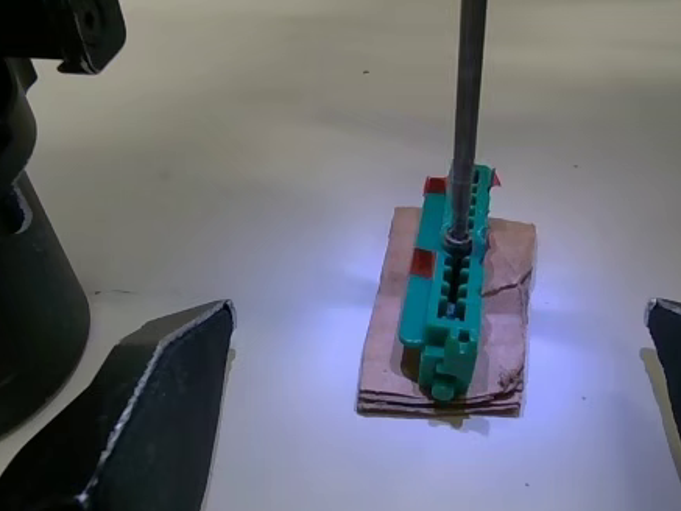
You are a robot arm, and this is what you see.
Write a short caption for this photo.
Green plastic part on folded cardboard
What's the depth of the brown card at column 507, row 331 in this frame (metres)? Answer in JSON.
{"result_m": 0.104}
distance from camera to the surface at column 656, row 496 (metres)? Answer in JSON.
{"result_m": 0.085}
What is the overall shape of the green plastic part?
Long and narrow, roughly a rectangular block
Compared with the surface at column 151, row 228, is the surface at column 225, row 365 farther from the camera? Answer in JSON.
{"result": false}
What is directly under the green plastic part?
The green plastic part is on top of a piece of folded brown cardboard.
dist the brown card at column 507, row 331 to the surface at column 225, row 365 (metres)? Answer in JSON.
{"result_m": 0.048}
